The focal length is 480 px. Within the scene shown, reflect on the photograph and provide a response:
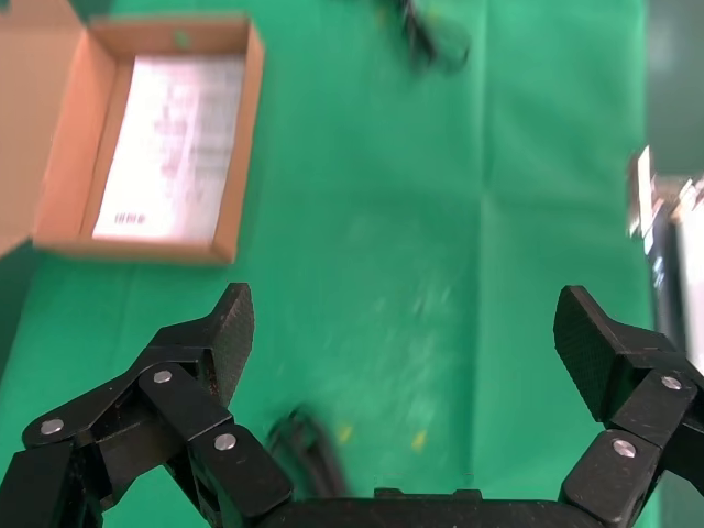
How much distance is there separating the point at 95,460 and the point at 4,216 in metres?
0.469

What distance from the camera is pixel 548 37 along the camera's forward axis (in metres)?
0.478

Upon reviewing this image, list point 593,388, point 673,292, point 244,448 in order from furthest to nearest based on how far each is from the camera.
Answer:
point 673,292 → point 593,388 → point 244,448

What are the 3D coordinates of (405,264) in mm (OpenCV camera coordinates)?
(50, 1, 439)

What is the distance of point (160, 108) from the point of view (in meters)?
0.519

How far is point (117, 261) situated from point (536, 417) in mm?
415

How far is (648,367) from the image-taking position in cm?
10.7

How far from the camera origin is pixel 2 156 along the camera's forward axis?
0.483 meters

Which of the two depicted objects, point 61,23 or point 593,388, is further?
point 61,23

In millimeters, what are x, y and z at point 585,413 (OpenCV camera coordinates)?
(195, 124, 385)

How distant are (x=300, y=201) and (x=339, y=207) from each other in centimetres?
3.9

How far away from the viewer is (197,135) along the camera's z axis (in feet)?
1.655

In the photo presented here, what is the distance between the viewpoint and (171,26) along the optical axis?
0.500 m

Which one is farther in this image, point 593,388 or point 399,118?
point 399,118

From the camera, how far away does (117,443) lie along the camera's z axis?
9.9 centimetres

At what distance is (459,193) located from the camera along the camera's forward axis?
44.9cm

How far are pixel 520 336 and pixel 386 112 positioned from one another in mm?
253

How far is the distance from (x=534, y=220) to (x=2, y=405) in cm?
52.3

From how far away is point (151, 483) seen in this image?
42.0cm

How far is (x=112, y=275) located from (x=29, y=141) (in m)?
0.155

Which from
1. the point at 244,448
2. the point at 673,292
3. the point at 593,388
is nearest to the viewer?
the point at 244,448

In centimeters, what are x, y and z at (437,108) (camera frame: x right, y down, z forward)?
(8.6, -15.5, 47.5)

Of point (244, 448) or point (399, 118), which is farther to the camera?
point (399, 118)
